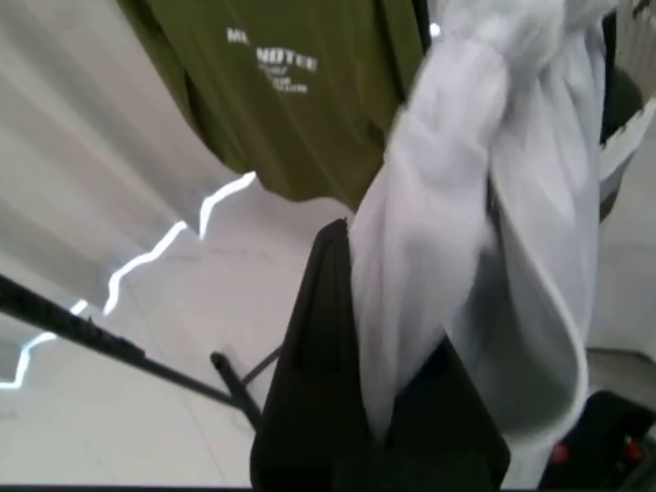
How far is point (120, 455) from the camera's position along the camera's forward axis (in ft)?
3.960

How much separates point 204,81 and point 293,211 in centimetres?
82.7

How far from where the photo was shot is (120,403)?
1.289m

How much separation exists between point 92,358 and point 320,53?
1.264 m

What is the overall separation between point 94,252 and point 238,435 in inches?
30.23

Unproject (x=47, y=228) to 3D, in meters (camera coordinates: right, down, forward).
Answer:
(-0.830, -0.051, 1.284)

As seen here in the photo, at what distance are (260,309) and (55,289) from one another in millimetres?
650

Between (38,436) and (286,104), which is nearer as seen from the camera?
(286,104)

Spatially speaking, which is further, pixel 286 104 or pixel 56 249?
pixel 56 249

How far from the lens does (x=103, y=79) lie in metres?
1.121

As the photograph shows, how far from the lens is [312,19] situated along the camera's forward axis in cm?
52.3

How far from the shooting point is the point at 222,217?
1.539 meters

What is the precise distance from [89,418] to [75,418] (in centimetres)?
5.1

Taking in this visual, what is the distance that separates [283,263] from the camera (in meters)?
1.376

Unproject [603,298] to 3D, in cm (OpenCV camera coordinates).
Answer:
(65.1, 12.4, 106.8)

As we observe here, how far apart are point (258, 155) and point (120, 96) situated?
0.644m

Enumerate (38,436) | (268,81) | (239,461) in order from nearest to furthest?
(268,81)
(239,461)
(38,436)

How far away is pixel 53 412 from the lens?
133.3 centimetres

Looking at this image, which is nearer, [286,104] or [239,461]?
[286,104]

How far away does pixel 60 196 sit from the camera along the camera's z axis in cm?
124.2

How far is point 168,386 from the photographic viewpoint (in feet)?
4.175

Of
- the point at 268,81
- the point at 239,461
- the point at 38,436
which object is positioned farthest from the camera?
the point at 38,436

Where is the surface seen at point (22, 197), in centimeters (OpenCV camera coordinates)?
(-83.2, -13.3, 117.9)
